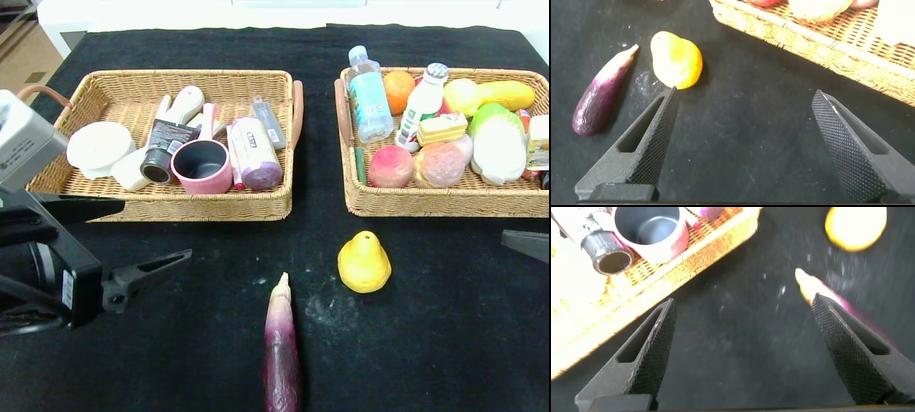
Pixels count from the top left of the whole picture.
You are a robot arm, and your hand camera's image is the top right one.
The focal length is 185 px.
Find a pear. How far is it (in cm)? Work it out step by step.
Pixel: (677, 60)
Endpoints: (651, 51), (700, 73)
Span in pixels = sqrt((700 - 651)^2 + (73 - 51)^2) = 54 px
Real span ≈ 7.0 cm
Distance = focal length * real span / span in pixels = 185 * 7.0 / 54 = 24.0 cm
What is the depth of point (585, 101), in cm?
29.3
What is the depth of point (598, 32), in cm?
35.5
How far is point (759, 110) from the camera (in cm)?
26.6
